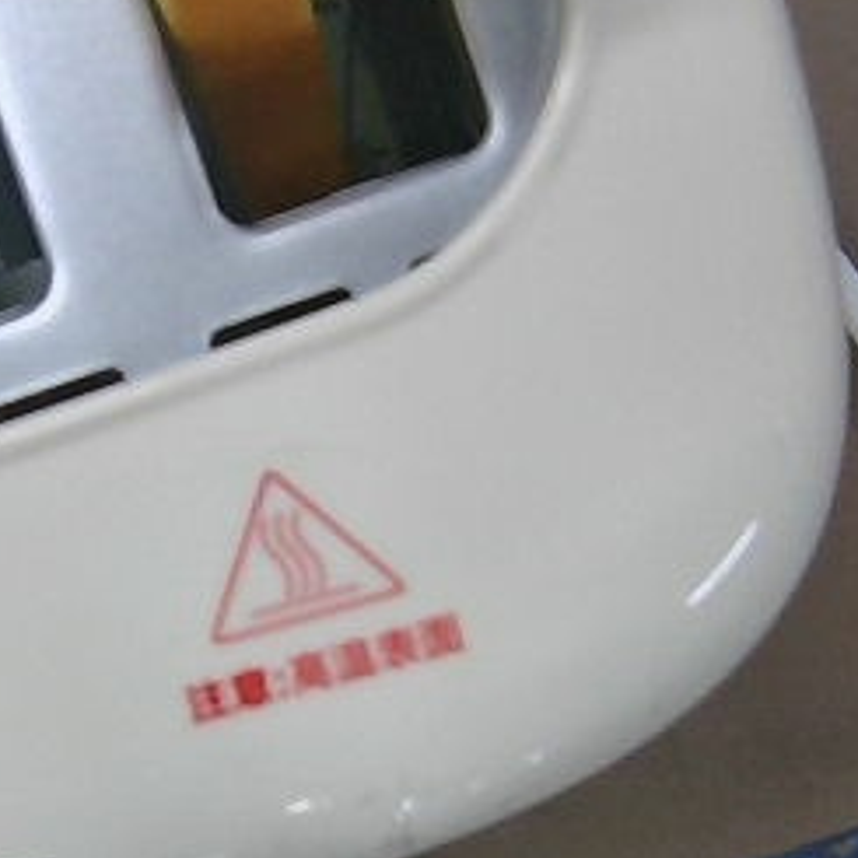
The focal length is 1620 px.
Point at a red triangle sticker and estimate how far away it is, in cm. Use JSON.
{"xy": [299, 569], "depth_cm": 14.5}
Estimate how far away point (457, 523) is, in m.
0.145
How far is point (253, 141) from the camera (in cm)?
15.9
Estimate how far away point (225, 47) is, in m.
0.148
